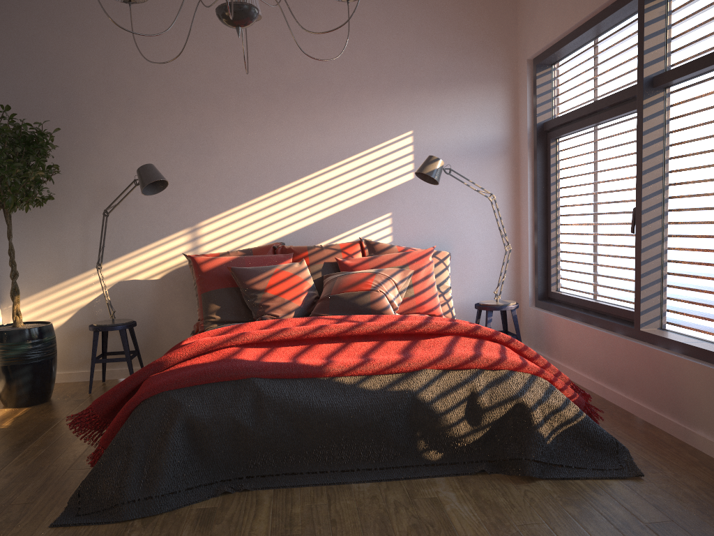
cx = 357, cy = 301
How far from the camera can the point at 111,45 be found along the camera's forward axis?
15.2 feet

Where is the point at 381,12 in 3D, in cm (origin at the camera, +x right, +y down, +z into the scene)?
(19, -226, 482)

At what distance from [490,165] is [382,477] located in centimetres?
314

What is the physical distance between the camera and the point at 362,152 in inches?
194

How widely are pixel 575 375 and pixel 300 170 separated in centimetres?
257

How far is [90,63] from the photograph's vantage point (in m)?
4.64

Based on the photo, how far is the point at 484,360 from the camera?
291cm

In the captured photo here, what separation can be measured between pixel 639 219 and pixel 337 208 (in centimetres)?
232

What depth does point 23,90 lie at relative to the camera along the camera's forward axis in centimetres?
462

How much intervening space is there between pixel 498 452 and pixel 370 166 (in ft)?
9.31

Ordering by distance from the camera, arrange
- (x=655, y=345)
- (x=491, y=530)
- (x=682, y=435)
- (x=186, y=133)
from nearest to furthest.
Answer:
(x=491, y=530) < (x=682, y=435) < (x=655, y=345) < (x=186, y=133)

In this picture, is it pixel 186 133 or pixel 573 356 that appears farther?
pixel 186 133

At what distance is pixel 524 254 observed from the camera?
5.06 meters

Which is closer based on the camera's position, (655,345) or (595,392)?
(655,345)

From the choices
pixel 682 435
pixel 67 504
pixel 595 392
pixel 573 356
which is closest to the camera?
pixel 67 504

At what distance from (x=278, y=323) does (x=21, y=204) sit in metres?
2.05

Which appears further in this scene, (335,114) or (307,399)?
(335,114)

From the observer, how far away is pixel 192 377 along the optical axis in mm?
2791

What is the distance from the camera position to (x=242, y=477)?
108 inches

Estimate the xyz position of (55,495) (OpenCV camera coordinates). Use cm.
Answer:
(-134, 86, 275)

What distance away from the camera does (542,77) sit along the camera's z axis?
15.6 ft

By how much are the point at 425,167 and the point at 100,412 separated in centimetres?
270

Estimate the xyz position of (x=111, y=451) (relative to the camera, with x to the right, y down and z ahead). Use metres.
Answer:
(-1.04, 0.63, 2.62)
